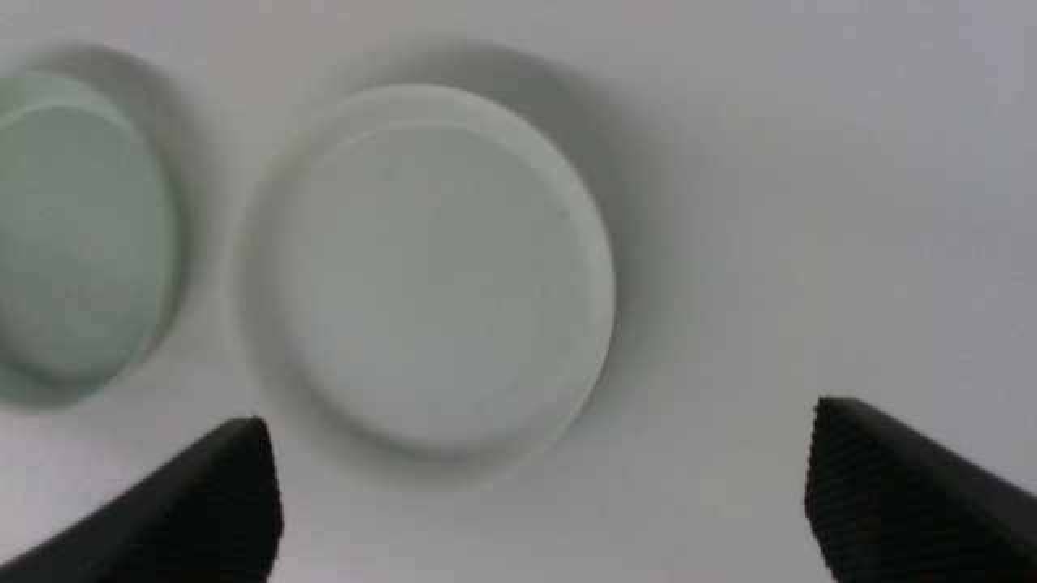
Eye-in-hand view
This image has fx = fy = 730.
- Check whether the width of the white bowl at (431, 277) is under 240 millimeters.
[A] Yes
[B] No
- [A] Yes
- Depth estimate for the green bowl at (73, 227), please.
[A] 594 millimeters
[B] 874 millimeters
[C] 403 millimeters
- [C] 403 millimeters
